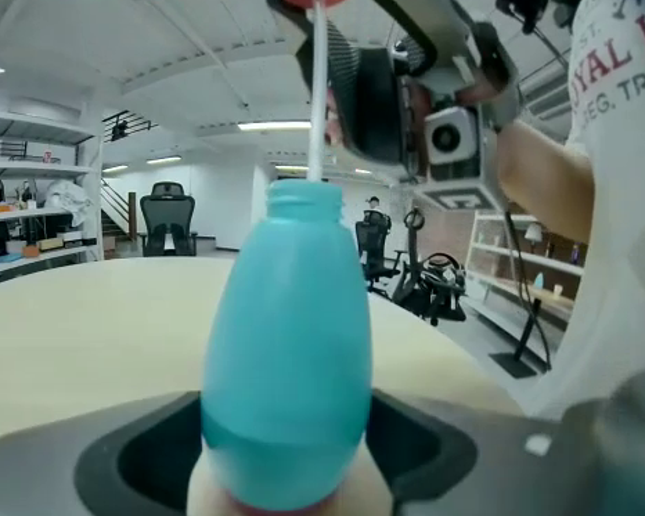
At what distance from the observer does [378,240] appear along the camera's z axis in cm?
264.6

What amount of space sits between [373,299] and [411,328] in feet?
0.417

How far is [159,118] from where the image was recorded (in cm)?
263.5

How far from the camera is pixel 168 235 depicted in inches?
65.36

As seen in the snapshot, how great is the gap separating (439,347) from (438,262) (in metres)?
1.636

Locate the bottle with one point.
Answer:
(288, 349)

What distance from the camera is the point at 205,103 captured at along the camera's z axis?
273.4 cm

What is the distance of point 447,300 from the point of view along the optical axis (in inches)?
58.10

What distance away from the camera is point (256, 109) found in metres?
3.181

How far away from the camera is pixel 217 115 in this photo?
3.216m

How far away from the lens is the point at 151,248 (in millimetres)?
1625

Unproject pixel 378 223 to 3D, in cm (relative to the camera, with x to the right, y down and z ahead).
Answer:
(68.2, -42.4, 259.0)

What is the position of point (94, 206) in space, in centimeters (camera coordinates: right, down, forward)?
(-236.1, -67.5, 143.3)
